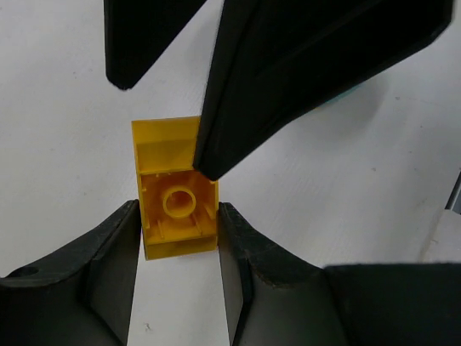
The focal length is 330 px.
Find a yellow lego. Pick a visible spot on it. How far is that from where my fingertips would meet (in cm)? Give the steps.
Where the fingertips would meet: at (178, 209), depth: about 14.9 cm
Yellow lego: at (178, 197), depth: about 13.7 cm
Forward = object depth - fingertip depth = 13.7 - 14.9 = -1.2 cm
Right of the fingertips: about 0.0 cm
Down from the fingertips: about -0.6 cm
Distance = sqrt(forward^2 + right^2 + down^2) = sqrt((-1.2)^2 + 0.0^2 + (-0.6)^2) = 1.3 cm
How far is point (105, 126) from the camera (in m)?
0.359
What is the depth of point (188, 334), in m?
0.294
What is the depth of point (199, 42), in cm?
38.8
